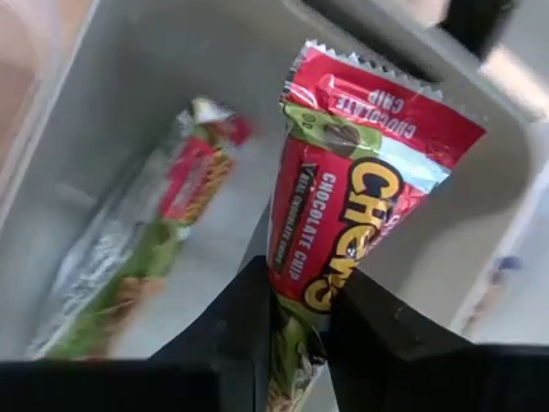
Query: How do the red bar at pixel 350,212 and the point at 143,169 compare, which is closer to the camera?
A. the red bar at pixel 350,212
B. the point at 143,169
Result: A.
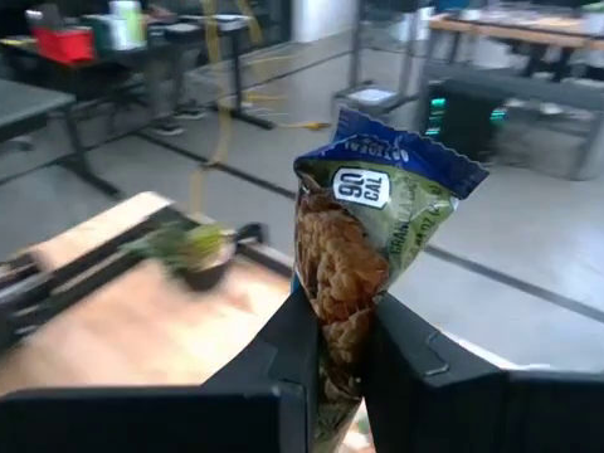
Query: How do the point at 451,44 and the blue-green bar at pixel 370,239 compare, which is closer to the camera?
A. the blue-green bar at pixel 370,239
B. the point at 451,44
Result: A.
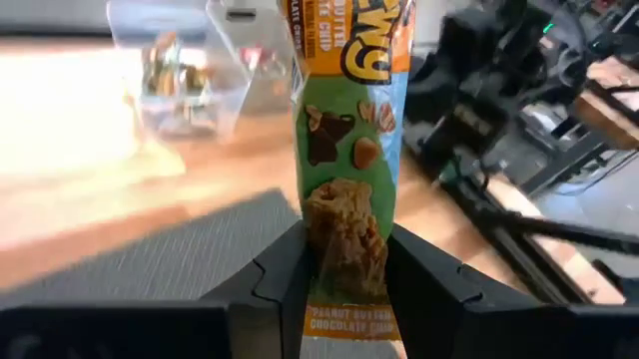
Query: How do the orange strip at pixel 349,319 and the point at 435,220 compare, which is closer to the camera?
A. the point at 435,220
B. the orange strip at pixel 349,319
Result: B.
